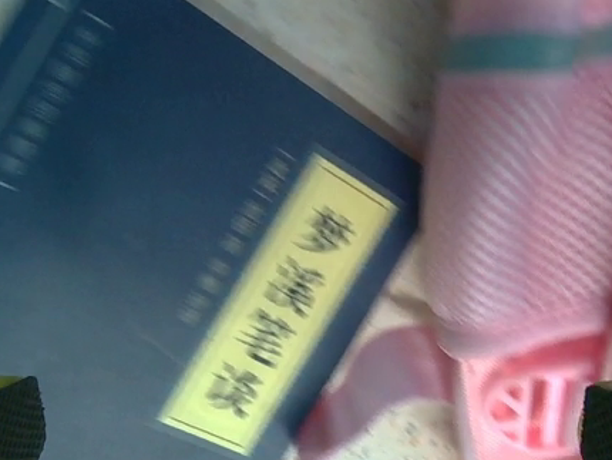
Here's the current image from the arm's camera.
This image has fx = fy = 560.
Ranking the spot at (431, 205) and the spot at (9, 133) by depth, the farther comes out as the spot at (431, 205).
The real-world distance between the spot at (125, 358) and the spot at (491, 107) is approximately 0.119 metres.
The spot at (32, 390) sits 0.093 metres from the camera.
The spot at (94, 140) lies at roughly 0.140 metres from the camera.
The distance of the spot at (87, 439) from the spot at (9, 133) is about 0.089 metres.
Measured from the camera, the closer of the spot at (491, 107) and the spot at (125, 358) is the spot at (491, 107).
The distance between the lens and the spot at (87, 439) is 0.162 metres.
